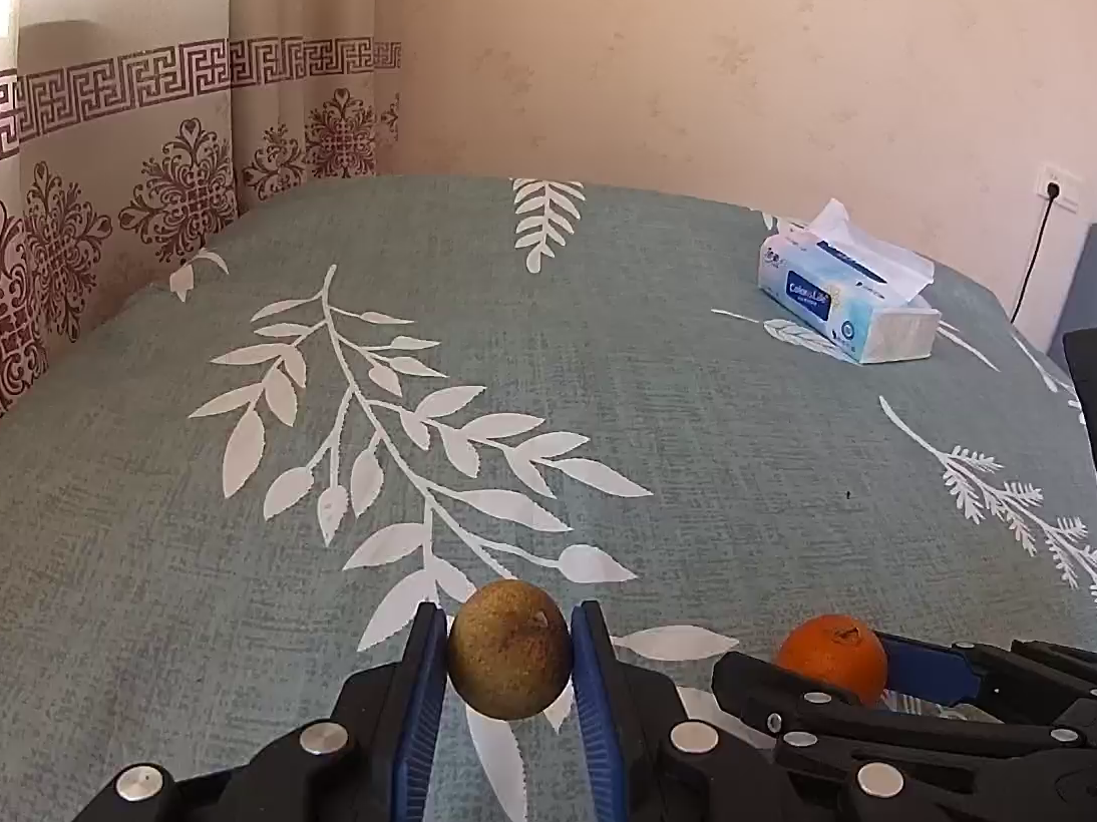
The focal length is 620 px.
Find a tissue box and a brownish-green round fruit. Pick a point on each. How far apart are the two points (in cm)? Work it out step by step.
Tissue box: at (817, 283), depth ≈ 38.5 cm
Brownish-green round fruit: at (511, 641), depth ≈ 11.3 cm
Offset across the image ≈ 27.1 cm
Depth offset = 38.5 - 11.3 = 27.2 cm
Straight-line distance = √(offset across the image² + depth offset²) = √(27.1² + 27.2²) = 38.4 cm
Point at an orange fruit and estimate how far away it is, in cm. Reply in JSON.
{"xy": [834, 650], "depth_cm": 16.6}
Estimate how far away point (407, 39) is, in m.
0.931
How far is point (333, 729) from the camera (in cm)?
8.0
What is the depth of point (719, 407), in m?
0.312
